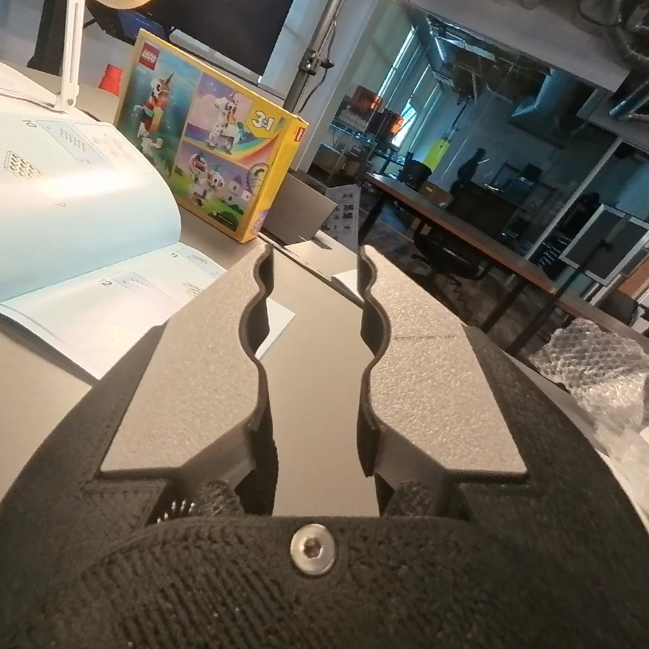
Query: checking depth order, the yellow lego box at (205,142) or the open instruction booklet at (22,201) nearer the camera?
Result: The open instruction booklet
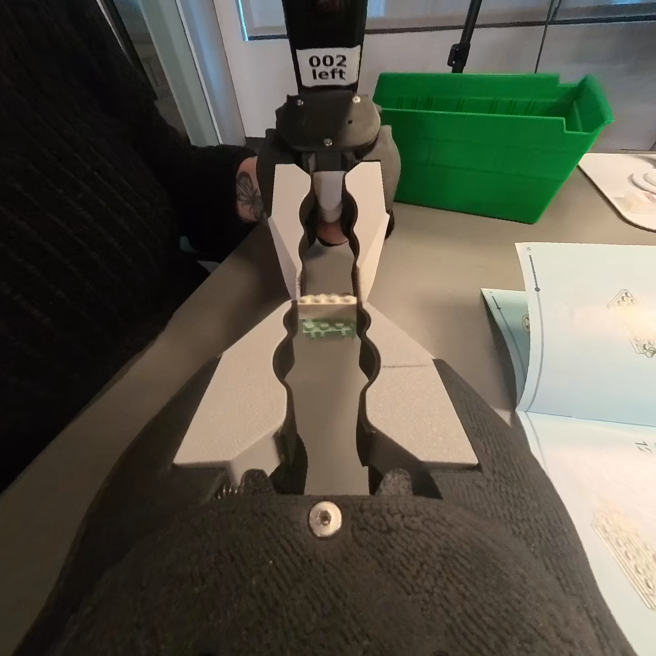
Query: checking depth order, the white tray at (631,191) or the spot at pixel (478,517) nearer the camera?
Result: The spot at pixel (478,517)
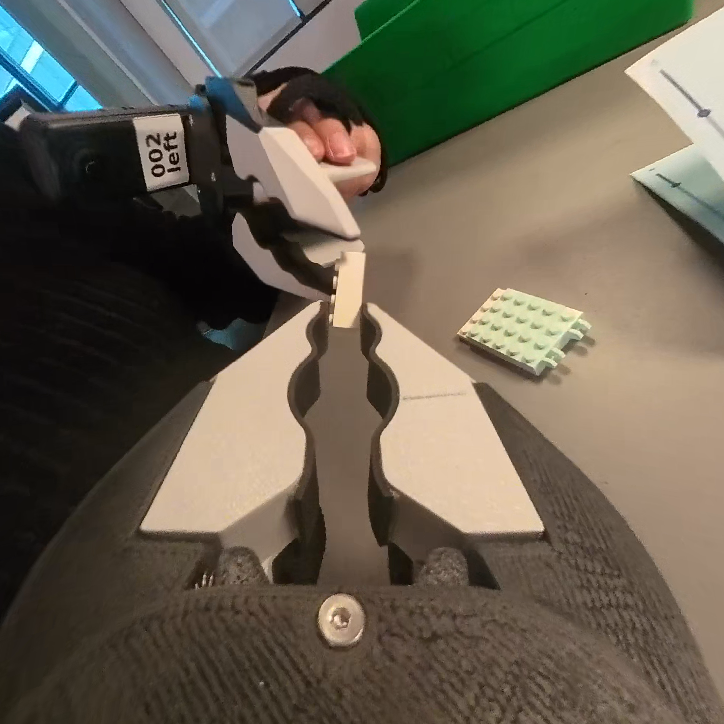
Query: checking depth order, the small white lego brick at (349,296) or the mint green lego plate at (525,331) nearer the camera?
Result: The small white lego brick
